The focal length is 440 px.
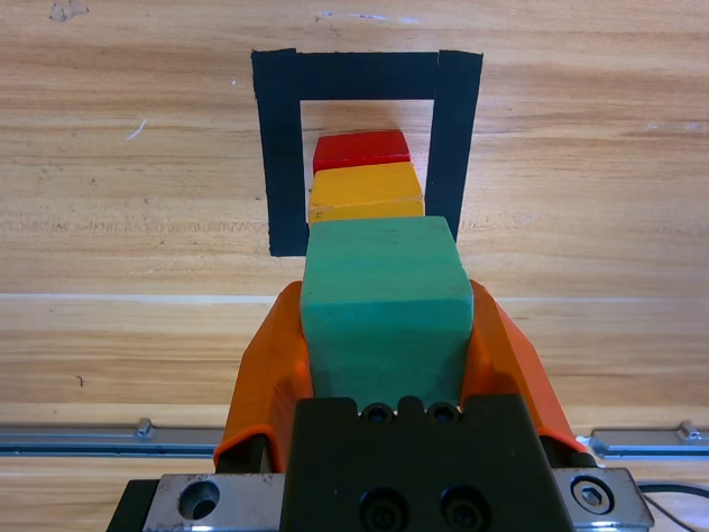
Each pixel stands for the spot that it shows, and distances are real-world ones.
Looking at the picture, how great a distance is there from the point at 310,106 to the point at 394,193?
8.1 centimetres

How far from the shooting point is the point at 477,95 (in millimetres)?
204

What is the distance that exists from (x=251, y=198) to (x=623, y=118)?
0.608 feet

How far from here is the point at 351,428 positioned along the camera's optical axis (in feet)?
0.24

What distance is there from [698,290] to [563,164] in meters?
0.12

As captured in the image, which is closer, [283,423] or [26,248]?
[283,423]

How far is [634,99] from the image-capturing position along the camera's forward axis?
205 mm

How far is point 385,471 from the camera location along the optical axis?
66 mm

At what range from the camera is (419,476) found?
0.214 ft

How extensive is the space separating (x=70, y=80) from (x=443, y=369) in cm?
20.8

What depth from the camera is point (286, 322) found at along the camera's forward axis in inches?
4.54

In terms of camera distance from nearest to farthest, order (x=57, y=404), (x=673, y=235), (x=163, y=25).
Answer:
(x=163, y=25)
(x=673, y=235)
(x=57, y=404)

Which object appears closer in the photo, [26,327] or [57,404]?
[26,327]

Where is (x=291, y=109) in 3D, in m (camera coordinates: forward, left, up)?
(0.207, 0.030, 0.073)

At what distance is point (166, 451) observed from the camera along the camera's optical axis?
308mm

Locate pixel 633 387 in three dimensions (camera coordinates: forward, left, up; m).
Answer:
(0.298, -0.190, -0.083)

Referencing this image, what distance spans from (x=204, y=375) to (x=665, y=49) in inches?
12.06

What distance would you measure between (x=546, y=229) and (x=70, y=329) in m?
0.29

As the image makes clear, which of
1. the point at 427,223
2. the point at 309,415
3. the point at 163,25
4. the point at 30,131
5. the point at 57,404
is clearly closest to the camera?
the point at 309,415

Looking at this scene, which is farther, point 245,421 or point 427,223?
point 427,223

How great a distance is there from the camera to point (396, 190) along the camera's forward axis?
0.15m

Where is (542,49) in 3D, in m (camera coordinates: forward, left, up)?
(0.194, -0.083, 0.095)

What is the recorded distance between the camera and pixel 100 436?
30.8cm
